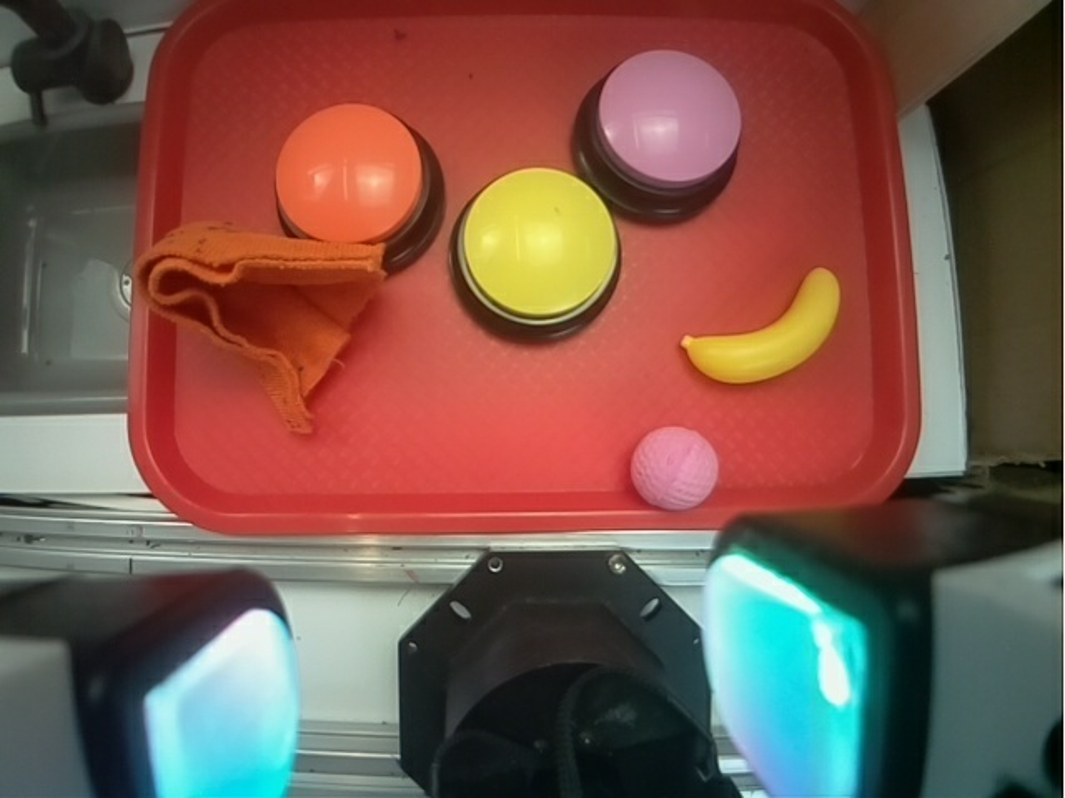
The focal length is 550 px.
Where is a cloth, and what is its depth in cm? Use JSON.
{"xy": [252, 306], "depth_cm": 25.9}
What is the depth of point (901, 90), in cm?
27.8
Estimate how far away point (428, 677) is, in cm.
26.8
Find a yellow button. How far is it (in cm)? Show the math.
Location: (536, 248)
Endpoints: (461, 243), (616, 243)
Apparent size = 616 − 461 = 155 px
Real size ≈ 7.4 cm
Depth = focal length × real size / apparent size = 550 × 7.4 / 155 = 26.3 cm
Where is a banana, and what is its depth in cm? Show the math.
Location: (766, 338)
Endpoints: (702, 371), (839, 300)
Apparent size = √((839 − 702)² + (371 − 300)²) = 154 px
Real size ≈ 8.0 cm
Depth = focal length × real size / apparent size = 550 × 8.0 / 154 = 28.6 cm
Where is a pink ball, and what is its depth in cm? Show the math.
Location: (674, 467)
Endpoints: (632, 462), (717, 474)
Apparent size = √((717 − 632)² + (474 − 462)²) = 86 px
Real size ≈ 4.1 cm
Depth = focal length × real size / apparent size = 550 × 4.1 / 86 = 26.2 cm
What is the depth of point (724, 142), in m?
0.265
